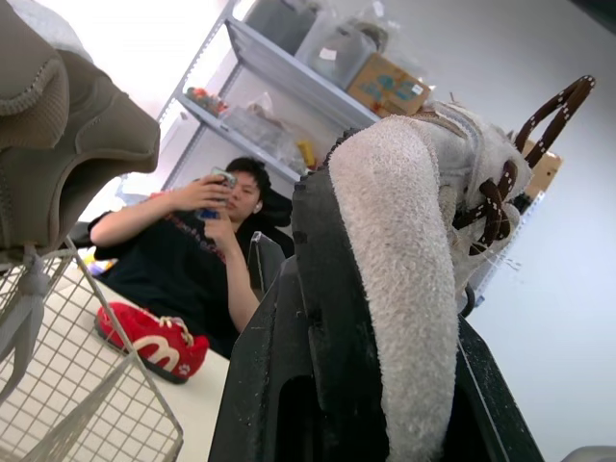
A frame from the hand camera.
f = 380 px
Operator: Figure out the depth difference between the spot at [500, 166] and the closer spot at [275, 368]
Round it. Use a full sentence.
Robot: The distance from the camera to the spot at [500, 166] minus the distance to the spot at [275, 368] comes out to 5 centimeters.
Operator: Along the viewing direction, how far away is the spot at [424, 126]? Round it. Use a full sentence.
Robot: The distance between the lens and the spot at [424, 126] is 8 centimeters.
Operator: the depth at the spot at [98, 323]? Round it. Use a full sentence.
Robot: Along the camera's viewing axis, the spot at [98, 323] is 52 centimeters out.
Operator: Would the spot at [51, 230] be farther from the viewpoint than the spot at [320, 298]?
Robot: yes
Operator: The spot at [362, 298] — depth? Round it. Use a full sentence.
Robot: The spot at [362, 298] sits 6 centimeters from the camera.
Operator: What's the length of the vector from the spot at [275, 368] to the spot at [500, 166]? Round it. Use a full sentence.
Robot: The estimated distance from the spot at [500, 166] to the spot at [275, 368] is 8 centimeters.
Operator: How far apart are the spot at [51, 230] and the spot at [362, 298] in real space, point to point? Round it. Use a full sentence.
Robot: Taking depth into account, the spot at [51, 230] and the spot at [362, 298] are 20 centimeters apart.
